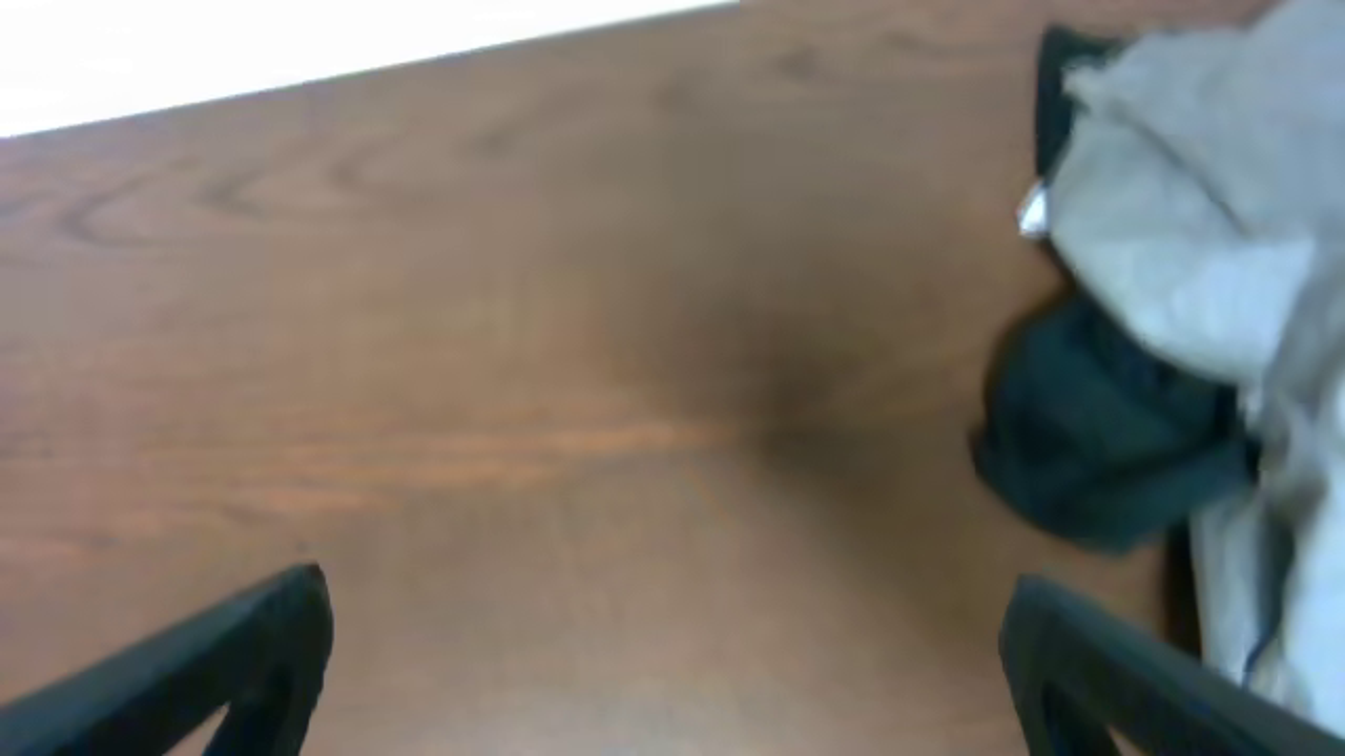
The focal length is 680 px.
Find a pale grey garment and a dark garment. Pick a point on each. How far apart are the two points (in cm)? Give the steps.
Pale grey garment: pixel (1198, 211), depth ≈ 33.2 cm
Dark garment: pixel (1093, 452), depth ≈ 32.9 cm
Offset in the image plane ≈ 13.0 cm
Depth offset = 33.2 − 32.9 = 0.3 cm
Distance = √(offset in the image plane² + depth offset²) = √(13.0² + 0.3²) = 13.0 cm
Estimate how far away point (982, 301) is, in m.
0.387
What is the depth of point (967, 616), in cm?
31.5
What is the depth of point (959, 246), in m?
0.404
